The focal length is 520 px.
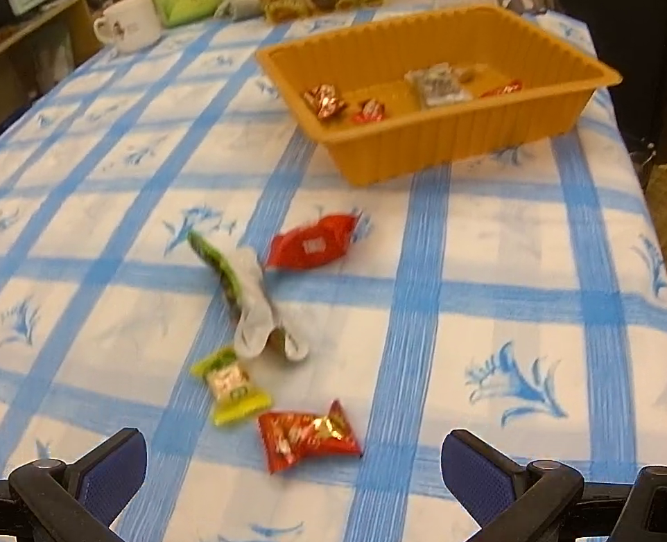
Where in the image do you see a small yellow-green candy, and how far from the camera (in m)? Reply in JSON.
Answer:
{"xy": [233, 387], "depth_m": 0.278}

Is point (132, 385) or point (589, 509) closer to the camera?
point (589, 509)

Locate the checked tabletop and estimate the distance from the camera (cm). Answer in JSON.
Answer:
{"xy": [503, 283], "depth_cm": 31.9}

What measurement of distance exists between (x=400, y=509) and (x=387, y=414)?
5.4cm

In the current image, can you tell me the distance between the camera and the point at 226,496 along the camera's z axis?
0.801 ft

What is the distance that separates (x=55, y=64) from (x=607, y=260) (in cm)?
156.2

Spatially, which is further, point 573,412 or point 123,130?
point 123,130

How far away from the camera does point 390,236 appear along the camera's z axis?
1.190 feet

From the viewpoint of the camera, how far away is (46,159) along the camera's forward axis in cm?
55.0

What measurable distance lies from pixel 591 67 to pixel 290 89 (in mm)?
266

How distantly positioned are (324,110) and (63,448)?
370 millimetres

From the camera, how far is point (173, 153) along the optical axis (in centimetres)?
49.3

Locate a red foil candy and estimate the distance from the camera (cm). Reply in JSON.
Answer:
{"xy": [309, 434], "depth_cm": 24.7}

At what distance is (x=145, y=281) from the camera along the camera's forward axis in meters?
0.366

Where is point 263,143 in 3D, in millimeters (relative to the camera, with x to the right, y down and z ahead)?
(-65, -121, 479)

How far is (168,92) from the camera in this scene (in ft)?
2.008

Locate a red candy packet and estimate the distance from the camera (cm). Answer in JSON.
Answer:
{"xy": [313, 245], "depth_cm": 33.7}

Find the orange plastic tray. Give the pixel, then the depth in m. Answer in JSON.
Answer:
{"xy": [365, 159], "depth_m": 0.381}

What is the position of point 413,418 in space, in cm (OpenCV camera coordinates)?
(4.3, 7.7, 26.4)

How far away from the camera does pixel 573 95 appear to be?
1.265ft

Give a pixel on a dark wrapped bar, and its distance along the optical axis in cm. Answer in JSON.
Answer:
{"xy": [441, 86], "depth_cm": 46.7}

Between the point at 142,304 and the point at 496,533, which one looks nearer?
the point at 496,533

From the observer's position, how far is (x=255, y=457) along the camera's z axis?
25.8cm
